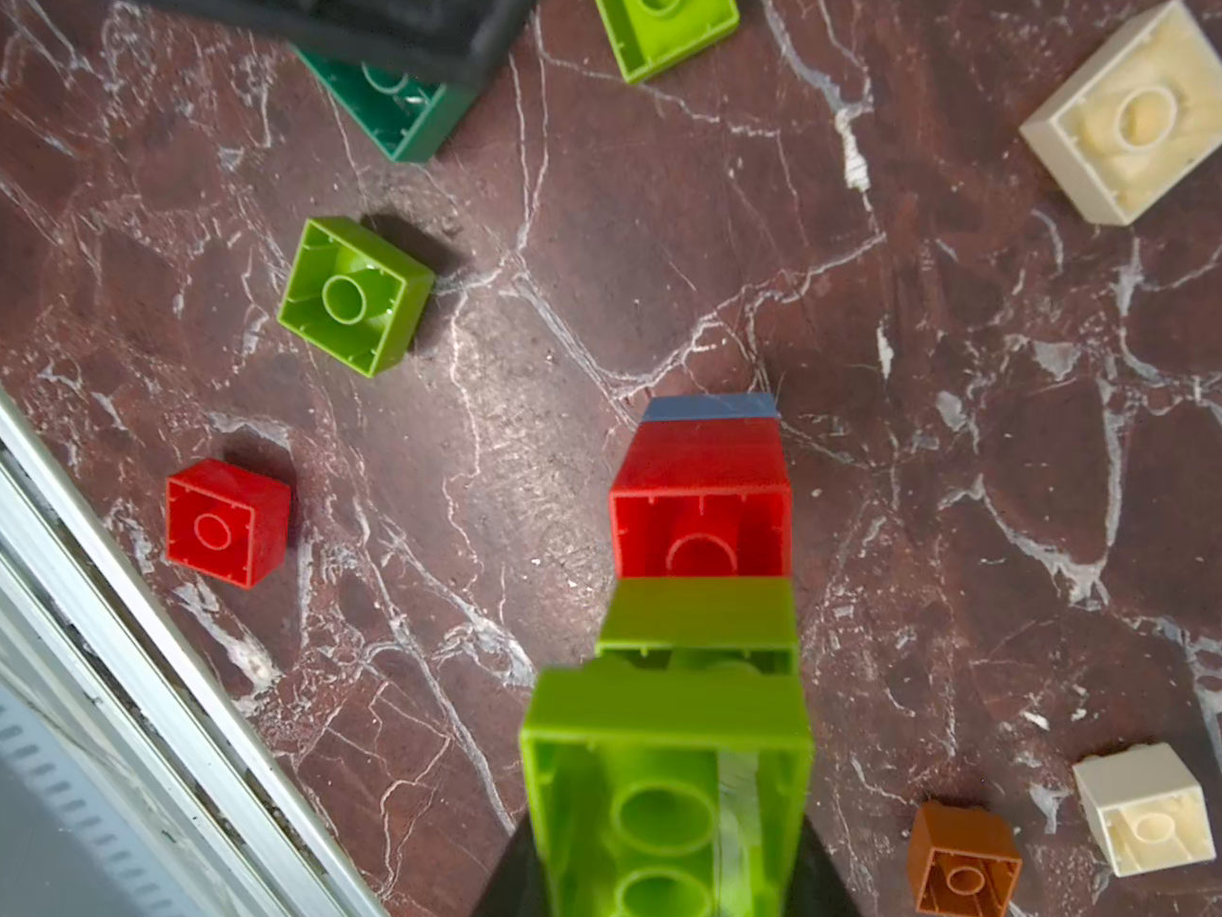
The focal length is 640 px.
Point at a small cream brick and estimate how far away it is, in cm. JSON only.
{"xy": [1148, 109], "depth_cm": 15.1}
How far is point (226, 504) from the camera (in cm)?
22.2
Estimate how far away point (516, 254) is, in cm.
20.0
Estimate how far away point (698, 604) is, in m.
0.105
